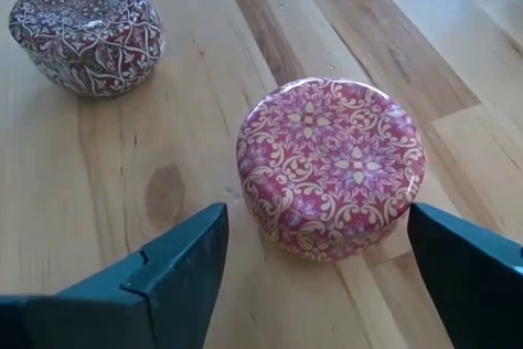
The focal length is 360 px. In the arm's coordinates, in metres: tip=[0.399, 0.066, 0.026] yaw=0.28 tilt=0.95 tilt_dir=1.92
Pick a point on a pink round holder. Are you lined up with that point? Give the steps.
Pink round holder: at (332, 149)
Where the gripper would land, going straight down: (326, 216)
Gap right in the image ≈ 0.003 m
Gap up in the image ≈ 0.020 m
Image right, in the arm's axes = (cos(yaw), sin(yaw)) = (cos(0.28), sin(0.28)) = (0.961, 0.276)
Image up, in the arm's axes = (-sin(yaw), cos(yaw)) = (-0.276, 0.961)
Move = gap right × image right + gap up × image up = 0.003 × (0.961, 0.276) + 0.020 × (-0.276, 0.961) = (-0.003, 0.020) m
New position = tip + move = (0.399, 0.066) + (-0.003, 0.020) = (0.396, 0.086) m
Length of the move = √((-0.003)² + 0.020²) = 0.02022 m
Lined up (within 0.02 m)? 0.02022 ≥ 0.02, so no
